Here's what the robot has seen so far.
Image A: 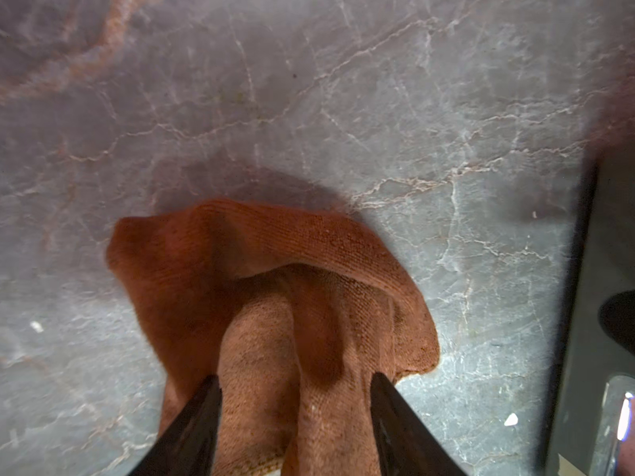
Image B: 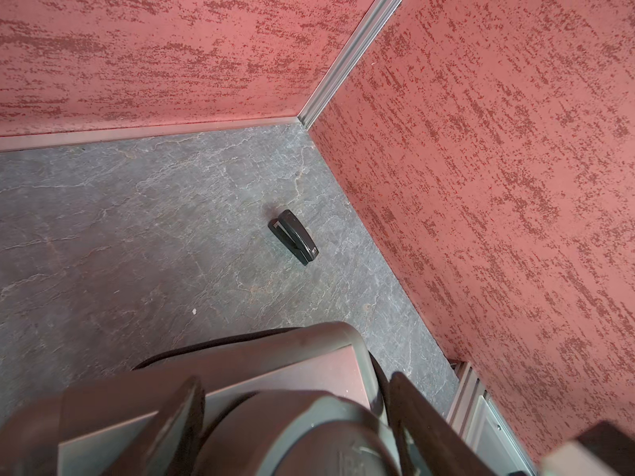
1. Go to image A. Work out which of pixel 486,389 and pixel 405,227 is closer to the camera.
That would be pixel 405,227.
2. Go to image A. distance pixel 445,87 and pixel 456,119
Roughly 1.5 centimeters in a straight line.
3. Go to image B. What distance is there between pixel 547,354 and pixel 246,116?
I'd say 79.5 centimeters.
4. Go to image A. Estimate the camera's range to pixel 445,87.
Looks like 12.7 centimeters.
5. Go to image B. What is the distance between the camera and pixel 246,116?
60.0 centimeters or so.
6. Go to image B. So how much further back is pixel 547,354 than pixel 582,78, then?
About 14.7 centimeters further away.
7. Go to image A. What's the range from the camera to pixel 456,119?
Its depth is about 13.1 centimeters.
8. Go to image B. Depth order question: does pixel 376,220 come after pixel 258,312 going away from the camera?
Yes
